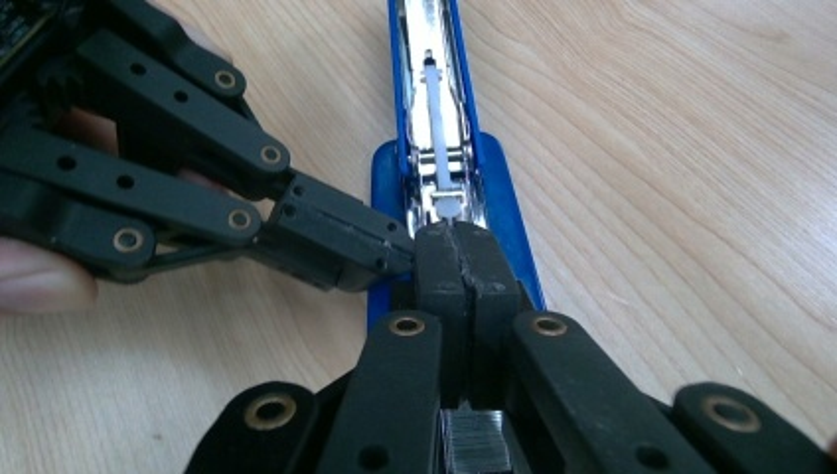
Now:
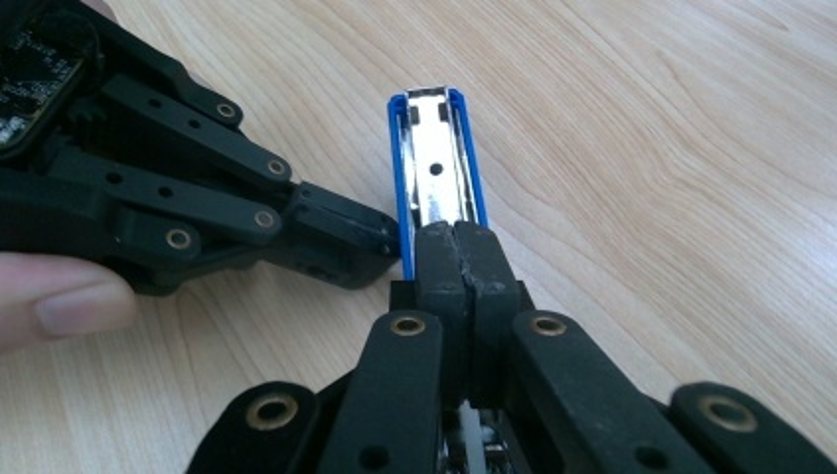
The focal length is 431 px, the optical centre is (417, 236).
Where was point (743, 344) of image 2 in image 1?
[671, 138]
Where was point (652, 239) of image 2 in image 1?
[603, 67]
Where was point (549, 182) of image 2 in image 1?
[519, 27]
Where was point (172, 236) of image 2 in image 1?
on the gripper
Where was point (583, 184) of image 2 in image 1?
[548, 28]
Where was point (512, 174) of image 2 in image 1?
[488, 21]
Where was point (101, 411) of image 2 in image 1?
hidden
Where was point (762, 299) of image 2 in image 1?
[691, 108]
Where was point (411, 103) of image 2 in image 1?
out of view
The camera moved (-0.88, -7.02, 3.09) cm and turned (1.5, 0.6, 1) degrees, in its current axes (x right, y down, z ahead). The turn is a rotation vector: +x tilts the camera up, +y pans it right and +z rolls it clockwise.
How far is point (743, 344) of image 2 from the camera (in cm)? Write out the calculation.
Same point in image 1: (671, 138)
Lens distortion: small
With the camera's turn undone = (671, 138) rotated by (-1.5, -0.6, -1) degrees = (662, 146)
Disparity in y = 146 - 344 = -198 px
Pixels from centre = 146 - 236 = -90 px
Depth = (focal length * move down - pixels from centre * move ahead) / disparity = (431 * (-7.02) - (-90) * 3.09) / (-198) = (-3025.62 - (-278.1)) / (-198) = -2747.52 / (-198) = 13.9 cm
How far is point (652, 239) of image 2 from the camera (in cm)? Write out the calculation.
Same point in image 1: (603, 67)
Lens distortion: small
With the camera's turn undone = (603, 67) rotated by (-1.5, -0.6, -1) degrees = (593, 77)
Disparity in y = 77 - 239 = -162 px
Pixels from centre = 77 - 236 = -159 px
Depth = (focal length * move down - pixels from centre * move ahead) / disparity = (431 * (-7.02) - (-159) * 3.09) / (-162) = (-3025.62 - (-491.31)) / (-162) = -2534.31 / (-162) = 15.6 cm
